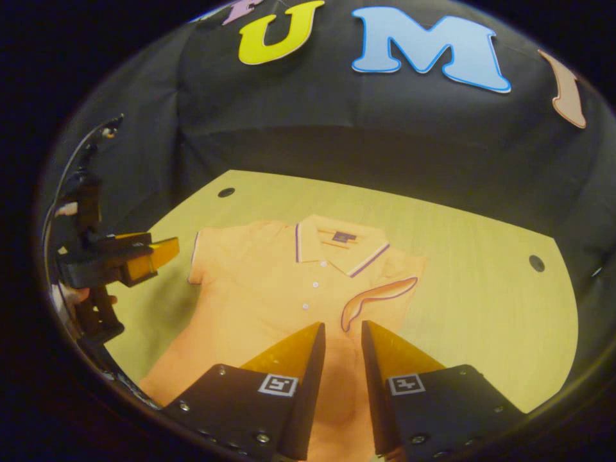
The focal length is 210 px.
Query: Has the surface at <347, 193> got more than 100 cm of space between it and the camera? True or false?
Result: false
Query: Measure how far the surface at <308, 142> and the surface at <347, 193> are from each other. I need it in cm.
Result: 19.7 cm
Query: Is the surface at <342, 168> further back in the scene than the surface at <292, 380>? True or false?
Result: true
